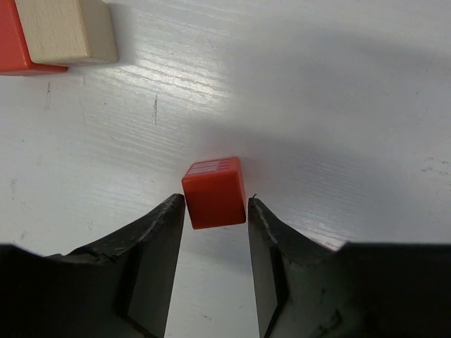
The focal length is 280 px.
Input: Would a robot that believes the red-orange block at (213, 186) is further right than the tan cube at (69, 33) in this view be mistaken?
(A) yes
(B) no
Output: B
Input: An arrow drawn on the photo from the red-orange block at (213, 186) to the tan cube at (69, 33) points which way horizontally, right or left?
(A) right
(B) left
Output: B
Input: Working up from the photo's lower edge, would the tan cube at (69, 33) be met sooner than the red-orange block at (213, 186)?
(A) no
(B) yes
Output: A
